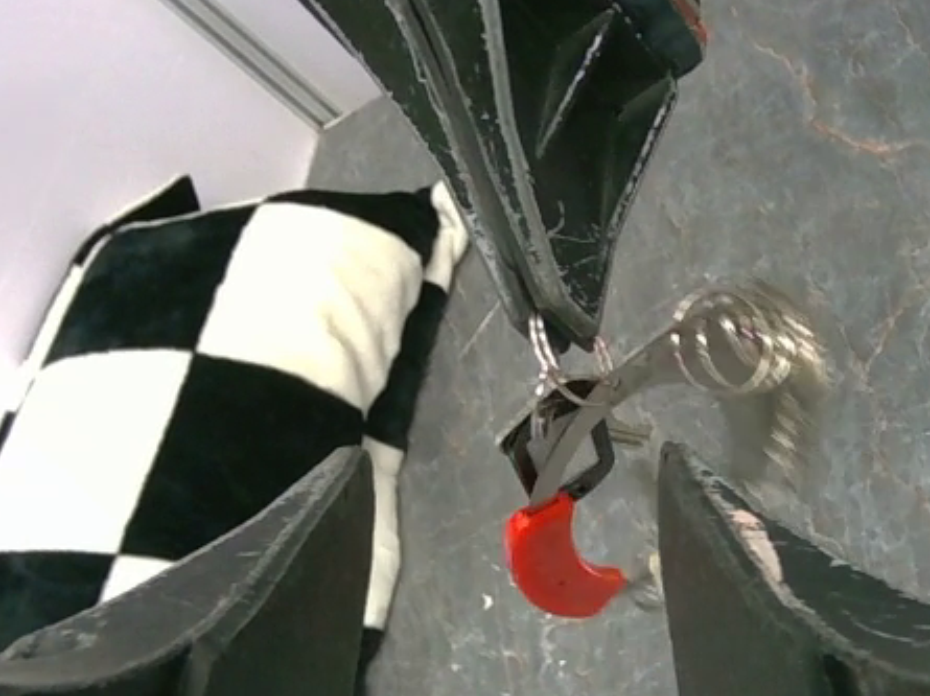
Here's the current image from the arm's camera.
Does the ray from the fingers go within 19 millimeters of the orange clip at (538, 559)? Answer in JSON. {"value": false}
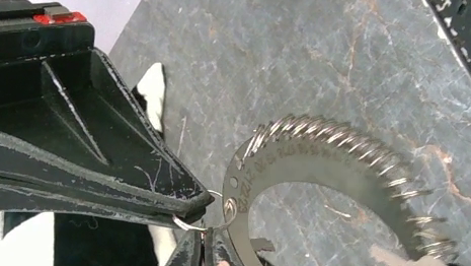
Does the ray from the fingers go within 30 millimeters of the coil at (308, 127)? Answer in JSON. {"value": false}
